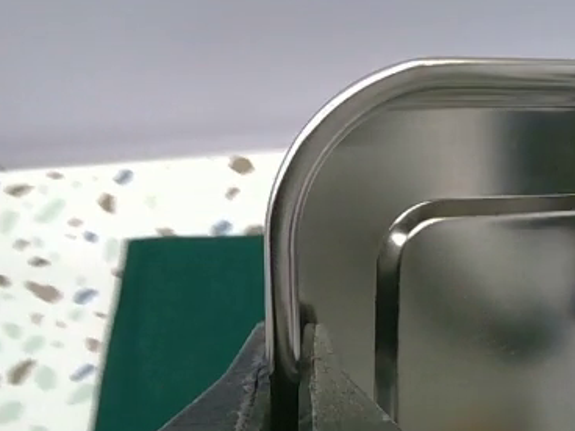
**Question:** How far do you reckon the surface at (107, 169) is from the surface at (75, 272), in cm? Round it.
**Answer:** about 9 centimetres

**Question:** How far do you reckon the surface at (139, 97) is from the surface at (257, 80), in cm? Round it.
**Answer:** about 9 centimetres

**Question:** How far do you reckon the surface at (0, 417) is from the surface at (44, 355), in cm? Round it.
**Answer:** about 5 centimetres

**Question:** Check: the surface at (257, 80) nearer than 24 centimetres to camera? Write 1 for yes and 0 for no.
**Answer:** 0

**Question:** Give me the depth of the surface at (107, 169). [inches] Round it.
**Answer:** about 20 inches

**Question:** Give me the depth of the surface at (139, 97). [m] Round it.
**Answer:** about 0.48 metres

